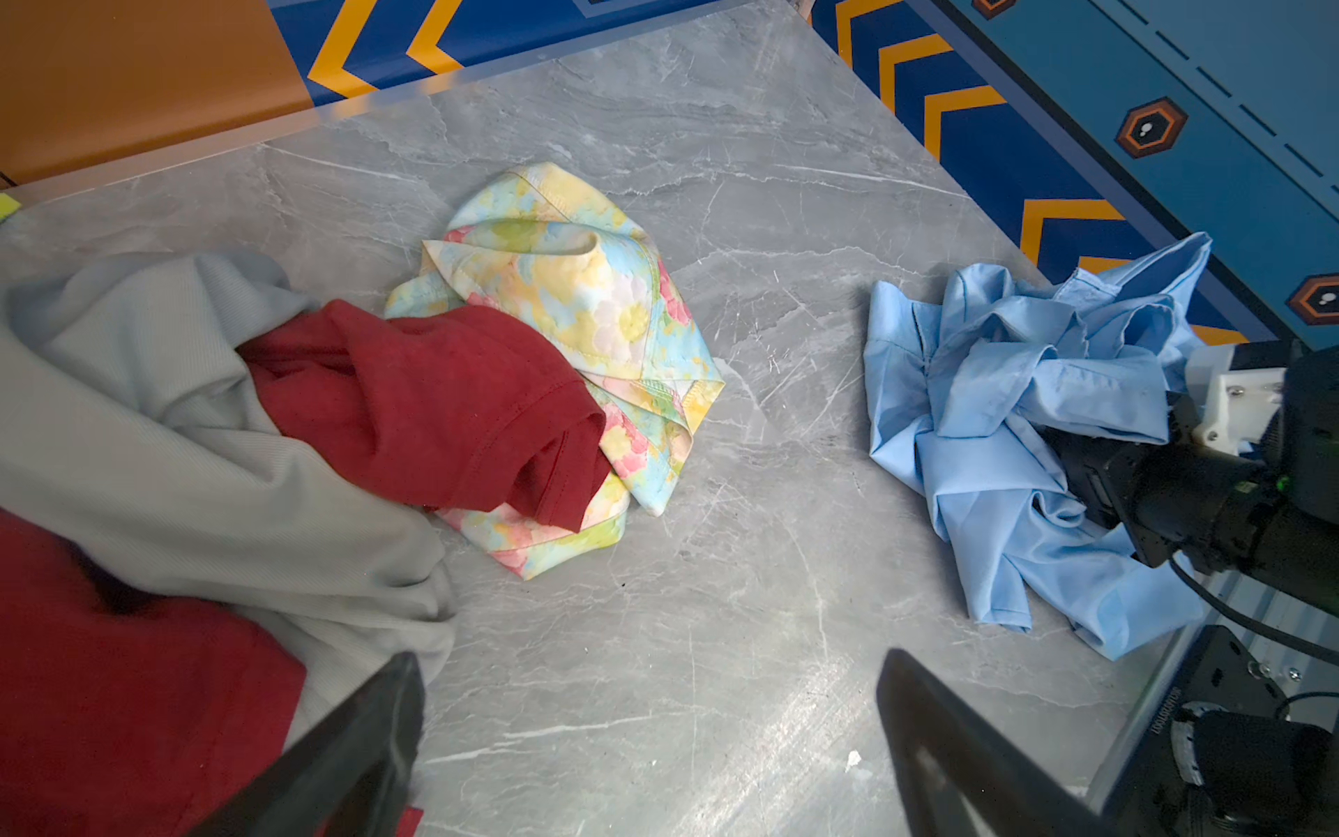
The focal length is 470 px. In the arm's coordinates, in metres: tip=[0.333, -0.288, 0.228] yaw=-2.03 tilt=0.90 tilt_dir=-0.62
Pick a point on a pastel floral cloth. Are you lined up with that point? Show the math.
Pastel floral cloth: at (578, 276)
Going straight down, the gripper lands at: (580, 649)
Offset right in the picture ~ -0.018 m
Offset up in the picture ~ 0.171 m
Picture right, in the arm's axes = (cos(yaw), sin(yaw)) = (cos(-2.03), sin(-2.03)) = (-0.443, -0.896)
Picture up, in the arm's axes = (-sin(yaw), cos(yaw)) = (0.896, -0.443)
Move = offset right * picture right + offset up * picture up = -0.018 * (-0.443, -0.896) + 0.171 * (0.896, -0.443) = (0.161, -0.060) m
New position = tip + move = (0.333, -0.288) + (0.161, -0.060) = (0.494, -0.348) m
Distance to move = sqrt(0.161**2 + (-0.060)**2) = 0.172 m
Lined up (within 0.02 m)? 0.172 >= 0.02, so no
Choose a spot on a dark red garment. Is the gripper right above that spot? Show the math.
Dark red garment: at (436, 406)
Going straight down, the gripper lands at: (580, 649)
Offset right in the picture ~ -0.076 m
Offset up in the picture ~ 0.095 m
Picture right, in the arm's axes = (cos(yaw), sin(yaw)) = (cos(-2.03), sin(-2.03)) = (-0.443, -0.896)
Picture up, in the arm's axes = (-sin(yaw), cos(yaw)) = (0.896, -0.443)
Move = offset right * picture right + offset up * picture up = -0.076 * (-0.443, -0.896) + 0.095 * (0.896, -0.443) = (0.119, 0.026) m
New position = tip + move = (0.333, -0.288) + (0.119, 0.026) = (0.452, -0.262) m
Distance to move = sqrt(0.119**2 + 0.026**2) = 0.122 m
Lined up (within 0.02 m)? 0.122 >= 0.02, so no
